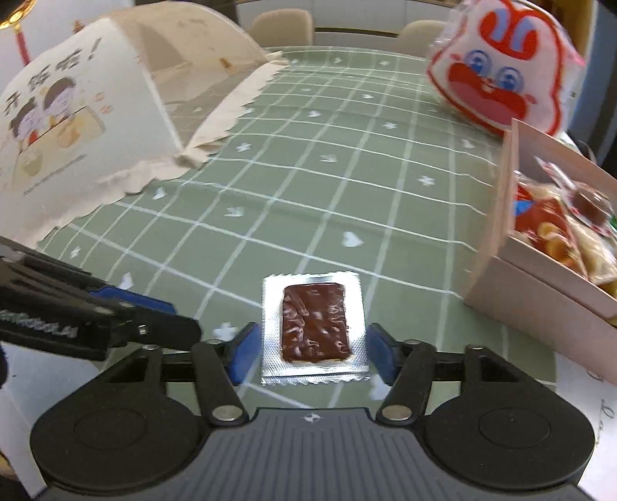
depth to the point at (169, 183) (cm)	27.1
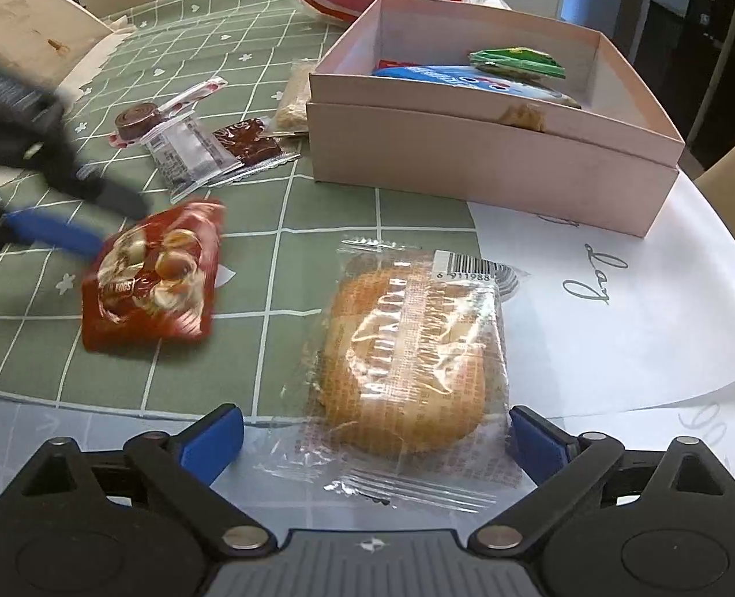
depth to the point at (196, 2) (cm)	53.3
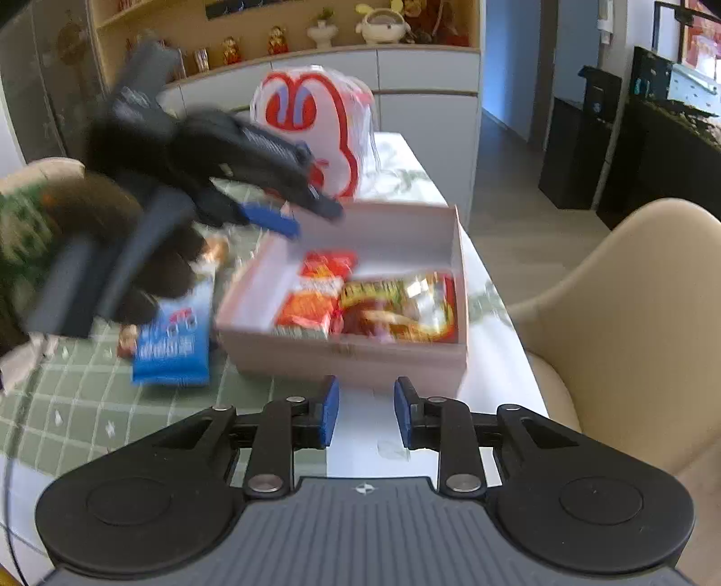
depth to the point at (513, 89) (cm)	250.8
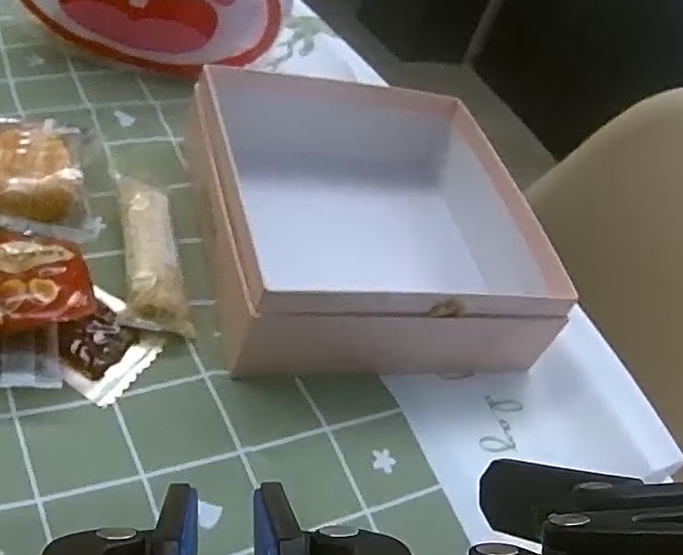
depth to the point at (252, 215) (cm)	47.6
